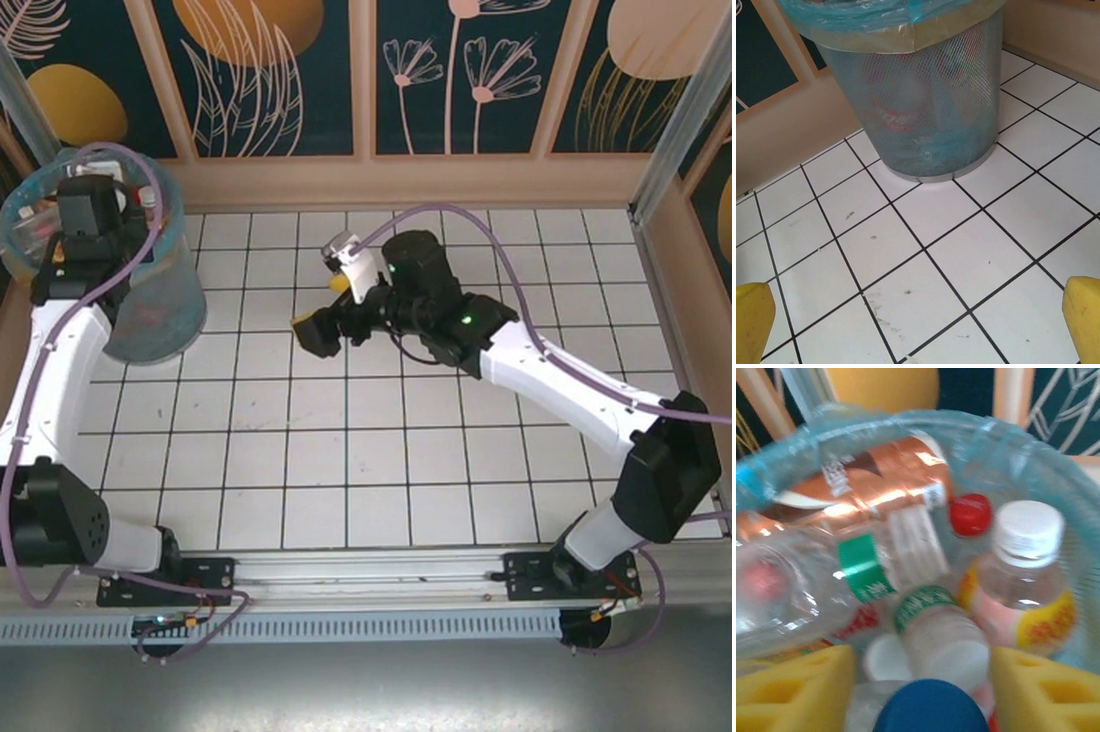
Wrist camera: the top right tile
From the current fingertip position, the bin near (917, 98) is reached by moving 6 mm to the right, 10 mm up and 270 mm forward.
